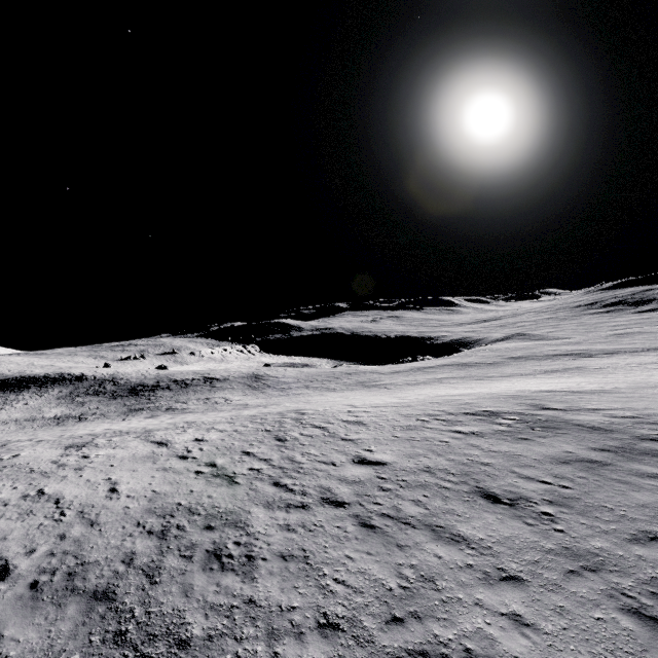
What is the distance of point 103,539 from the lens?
945 cm

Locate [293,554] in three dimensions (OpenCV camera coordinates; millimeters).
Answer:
(-906, 5766, 8406)

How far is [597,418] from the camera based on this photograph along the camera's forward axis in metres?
16.3

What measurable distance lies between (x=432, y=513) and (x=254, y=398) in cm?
4046

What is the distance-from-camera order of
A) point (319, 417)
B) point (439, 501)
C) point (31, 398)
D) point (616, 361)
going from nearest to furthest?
1. point (439, 501)
2. point (319, 417)
3. point (616, 361)
4. point (31, 398)

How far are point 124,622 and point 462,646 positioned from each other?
6681 millimetres

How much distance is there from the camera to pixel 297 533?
363 inches

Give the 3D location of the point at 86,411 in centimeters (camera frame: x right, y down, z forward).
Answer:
(-3673, 1255, 4991)

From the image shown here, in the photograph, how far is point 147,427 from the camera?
980 inches

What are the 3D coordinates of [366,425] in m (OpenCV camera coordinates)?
(2.12, 5.42, 18.56)

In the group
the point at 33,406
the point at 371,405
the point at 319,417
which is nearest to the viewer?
the point at 319,417

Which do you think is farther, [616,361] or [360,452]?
[616,361]

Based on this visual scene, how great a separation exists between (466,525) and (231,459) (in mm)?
9883

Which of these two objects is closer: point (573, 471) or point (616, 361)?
point (573, 471)

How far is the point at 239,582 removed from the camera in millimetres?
7648

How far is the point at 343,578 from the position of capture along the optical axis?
24.8 ft

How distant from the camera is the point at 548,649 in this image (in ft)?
18.7

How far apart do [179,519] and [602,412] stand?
2036cm

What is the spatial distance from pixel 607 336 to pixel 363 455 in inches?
3274

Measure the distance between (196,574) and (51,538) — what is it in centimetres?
516

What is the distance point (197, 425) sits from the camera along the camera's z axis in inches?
903

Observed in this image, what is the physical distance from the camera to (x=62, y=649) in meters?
6.33

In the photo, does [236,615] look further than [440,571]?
No
